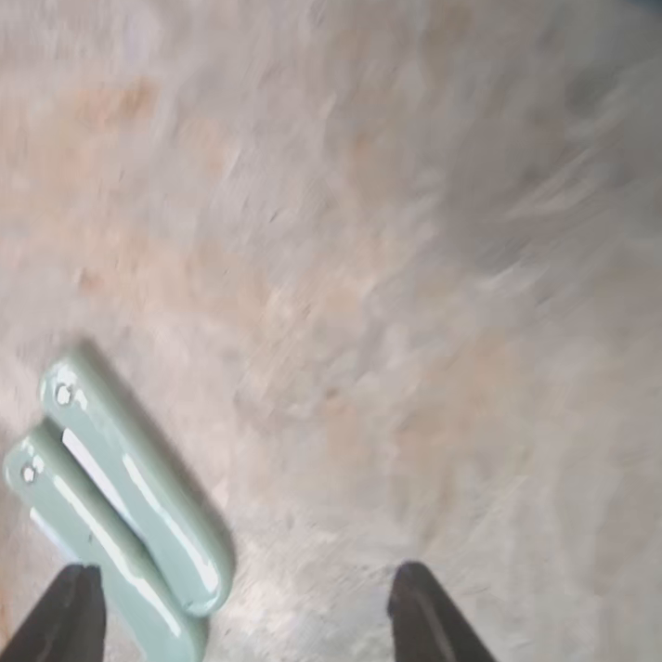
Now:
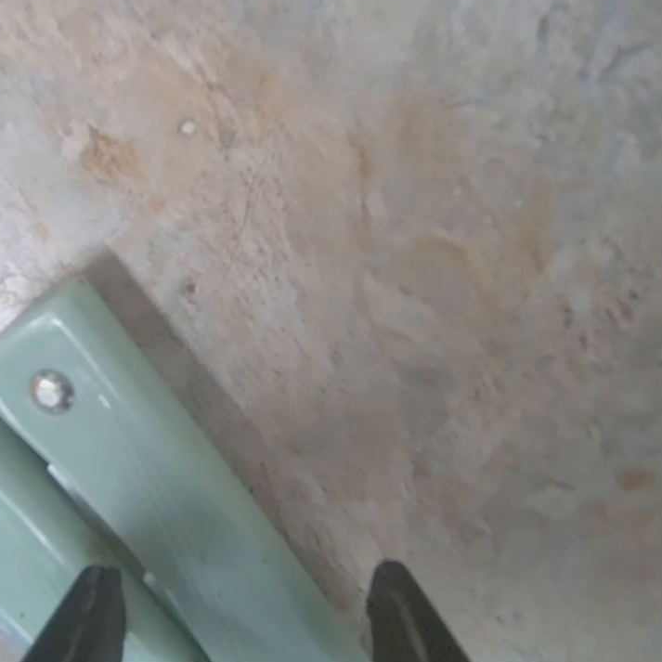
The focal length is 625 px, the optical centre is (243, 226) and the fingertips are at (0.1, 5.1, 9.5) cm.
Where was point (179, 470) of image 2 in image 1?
[123, 438]
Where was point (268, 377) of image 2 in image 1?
[163, 369]
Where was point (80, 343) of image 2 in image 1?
[76, 374]
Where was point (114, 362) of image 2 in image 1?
[90, 383]
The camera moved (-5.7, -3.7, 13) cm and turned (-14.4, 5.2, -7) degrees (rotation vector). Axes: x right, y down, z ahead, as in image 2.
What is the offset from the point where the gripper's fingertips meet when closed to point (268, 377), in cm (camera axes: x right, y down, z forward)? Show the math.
In image 1: (163, 369)
Lens distortion: small
Without the rotation = (163, 369) rotated by (14.4, -5.2, 7) degrees = (100, 197)
Shift in y = 197 − 377 = -180 px
Pixels from centre = 197 − 226 = -29 px
Depth = (focal length × move down − pixels from centre × move ahead) / shift = (625 × (-3.7) − (-29) × 13) / (-180) = (-2312.5 − (-377)) / (-180) = -1935.5 / (-180) = 10.8 cm
Right of the camera ≈ 0.4 cm
Down from the camera ≈ 2.4 cm
From the fingertips = (right, down, depth) − fingertips = (0.4, 2.4, 10.8) − (0.1, 5.1, 9.5) = (0.3, -2.7, 1.3) cm
Would the fingertips close on that exact spot? no
